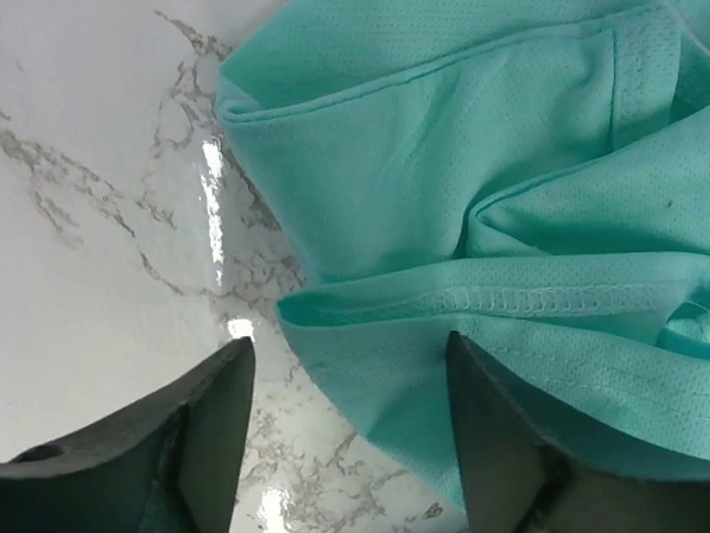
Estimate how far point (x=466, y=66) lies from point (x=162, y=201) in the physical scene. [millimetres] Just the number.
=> 90
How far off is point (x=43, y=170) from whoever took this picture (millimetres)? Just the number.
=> 150
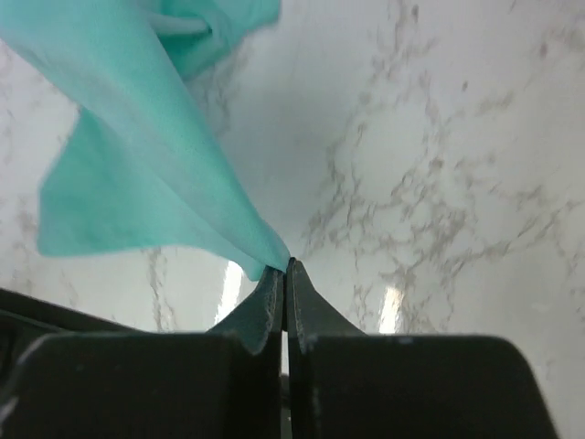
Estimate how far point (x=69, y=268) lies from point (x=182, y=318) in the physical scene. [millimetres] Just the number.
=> 142
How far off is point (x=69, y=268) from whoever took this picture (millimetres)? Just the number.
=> 386
